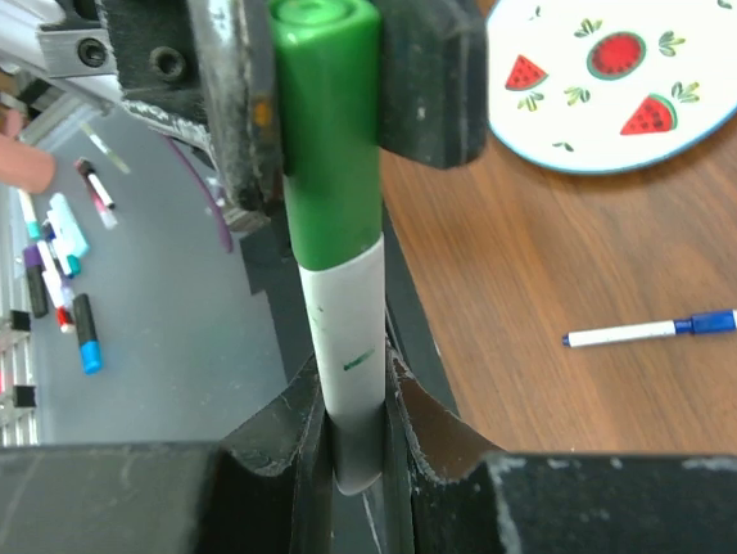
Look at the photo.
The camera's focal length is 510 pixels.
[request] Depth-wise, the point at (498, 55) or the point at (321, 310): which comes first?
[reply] The point at (321, 310)
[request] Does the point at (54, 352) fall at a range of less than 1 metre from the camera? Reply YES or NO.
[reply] YES
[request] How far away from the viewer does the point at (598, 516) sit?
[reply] About 0.031 metres
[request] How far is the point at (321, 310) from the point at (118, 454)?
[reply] About 0.053 metres
